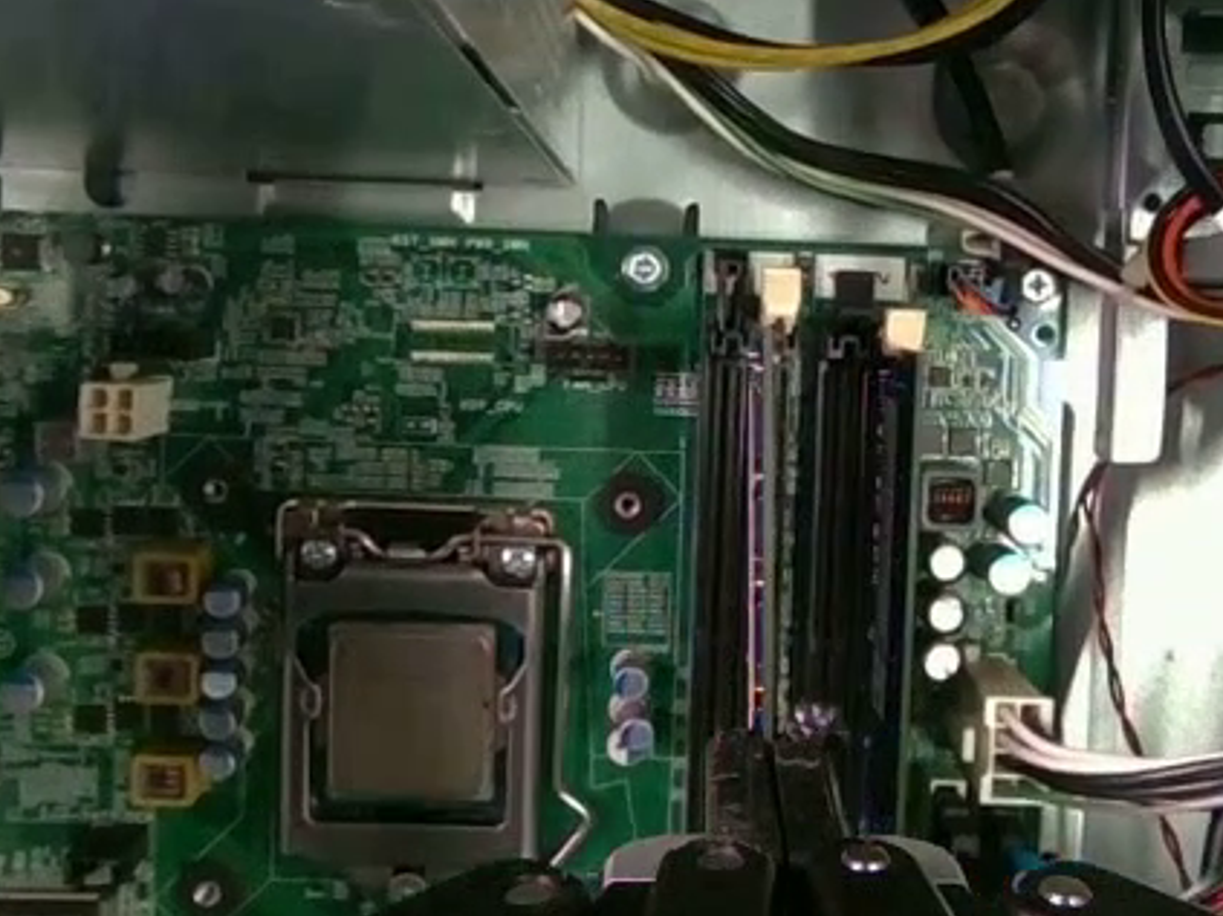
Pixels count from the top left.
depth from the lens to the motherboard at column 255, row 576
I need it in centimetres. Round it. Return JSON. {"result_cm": 21}
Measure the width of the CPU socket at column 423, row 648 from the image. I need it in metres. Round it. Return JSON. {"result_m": 0.05}
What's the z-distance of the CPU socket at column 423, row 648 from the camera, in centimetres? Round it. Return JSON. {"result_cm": 20}
